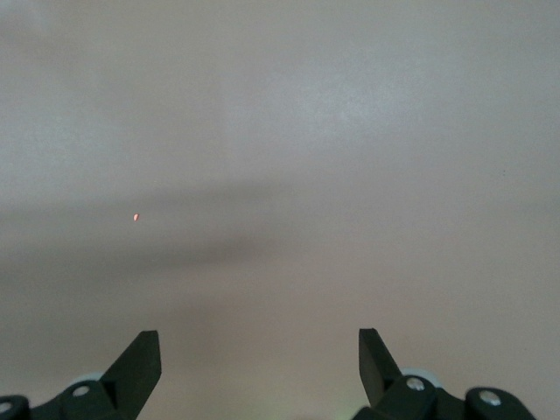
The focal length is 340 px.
Which one's nearer, the spot at [164, 309] or the spot at [366, 83]?
spot at [366, 83]
Which object has the greater depth, the spot at [79, 58] or the spot at [205, 327]?
spot at [205, 327]
Tell me the distance between the camera and the spot at [93, 161]. Report lengths in millimetres. Leave out the unit.
594
Please tell me the depth of the spot at [302, 203] as seen from the camera. Report lengths in millimetres. Leave out the unit.
602
In this picture, how far from the camera is the spot at [179, 180], in millimetres? Leave out the unit.
597
